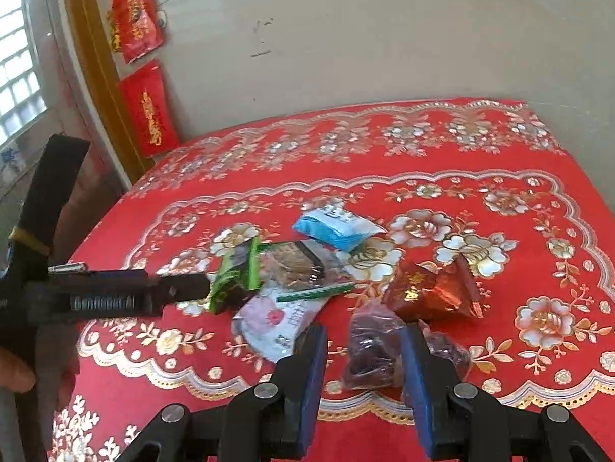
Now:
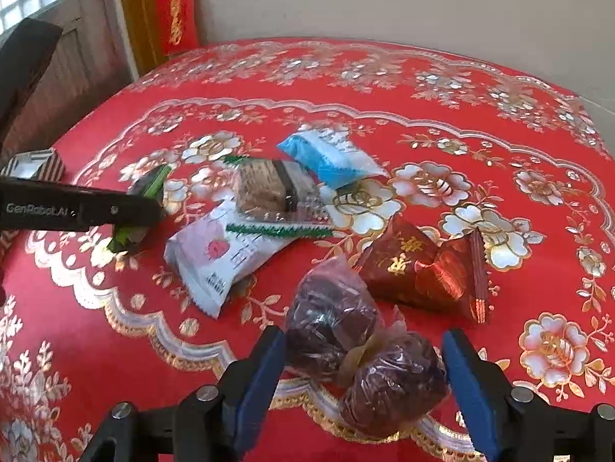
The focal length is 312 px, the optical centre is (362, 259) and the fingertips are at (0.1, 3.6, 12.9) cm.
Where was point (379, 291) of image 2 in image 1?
[403, 316]
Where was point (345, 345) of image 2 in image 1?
[393, 356]
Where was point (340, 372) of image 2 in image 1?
[395, 375]
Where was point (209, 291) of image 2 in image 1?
[279, 349]
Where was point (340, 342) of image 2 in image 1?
[389, 354]
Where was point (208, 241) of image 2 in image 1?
[266, 312]
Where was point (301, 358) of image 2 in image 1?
[363, 373]
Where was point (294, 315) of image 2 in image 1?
[353, 347]
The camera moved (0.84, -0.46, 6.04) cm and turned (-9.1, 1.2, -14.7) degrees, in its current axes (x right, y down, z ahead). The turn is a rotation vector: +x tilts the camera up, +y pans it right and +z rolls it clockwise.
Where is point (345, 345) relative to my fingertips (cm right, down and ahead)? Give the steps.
Match in image 1: (393, 356)
Lens distortion: small
Corrected for the turn = (393, 356) rotated by (9.1, -1.2, 14.7) degrees = (367, 308)
Shift in y = 308 - 345 = -37 px
Pixels from centre = 308 - 259 = 49 px
Depth = (focal length · move down - pixels from centre · move ahead) / shift = (312 · (-0.46) - 49 · 6.04) / (-37) = (-143.52 - 295.96) / (-37) = -439.48 / (-37) = 11.9 cm
Right of the camera = (x - centre x) · depth / focal length = (345 - 362) · 11.9 / 312 = -0.6 cm
Down from the camera = (y - centre y) · depth / focal length = (345 - 259) · 11.9 / 312 = 3.3 cm
Offset = (right, down, depth) - fingertips = (-0.6, 3.3, 11.9) - (0.1, 3.6, 12.9) = (-0.7, -0.3, -1.0) cm
Between the fingers? yes
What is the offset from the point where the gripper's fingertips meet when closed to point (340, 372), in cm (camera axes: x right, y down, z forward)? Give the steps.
Match in image 1: (395, 375)
Lens distortion: small
Corrected for the turn = (395, 375) rotated by (9.1, -1.2, 14.7) degrees = (364, 325)
Shift in y = 325 - 372 = -47 px
Pixels from centre = 325 - 259 = 66 px
Depth = (focal length · move down - pixels from centre · move ahead) / shift = (312 · (-0.46) - 66 · 6.04) / (-47) = (-143.52 - 398.64) / (-47) = -542.16 / (-47) = 11.5 cm
Right of the camera ≈ -0.9 cm
Down from the camera ≈ 4.4 cm
Offset = (right, down, depth) - fingertips = (-0.9, 4.4, 11.5) - (0.1, 3.6, 12.9) = (-1.0, 0.8, -1.4) cm
Between the fingers? yes
